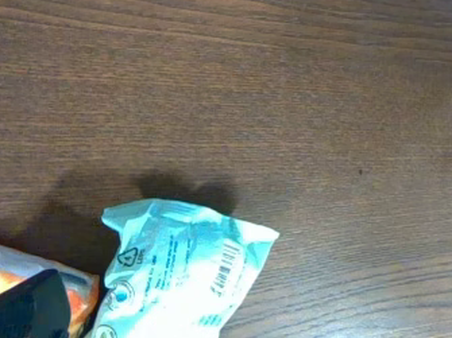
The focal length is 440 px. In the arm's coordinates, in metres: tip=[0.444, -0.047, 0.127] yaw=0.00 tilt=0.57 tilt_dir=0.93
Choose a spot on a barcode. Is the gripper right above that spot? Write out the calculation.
Barcode: at (230, 251)
Where the gripper would land: (194, 205)
Error right in the picture ≈ 0.014 m
Error up in the picture ≈ -0.019 m
Picture right, in the arm's axes = (cos(yaw), sin(yaw)) = (cos(0.00), sin(0.00)) = (1.000, 0.000)
Picture up, in the arm's axes = (-sin(yaw), cos(yaw)) = (0.000, 1.000)
Move = error right × picture right + error up × picture up = 0.014 × (1.000, 0.000) + (-0.019) × (0.000, 1.000) = (0.014, -0.019) m
Goal = tip + move = (0.444, -0.047) + (0.014, -0.019) = (0.458, -0.066) m
Length of the move = √(0.014² + (-0.019)²) = 0.024 m
Lined up (within 0.02 m)? 0.024 ≥ 0.02, so no
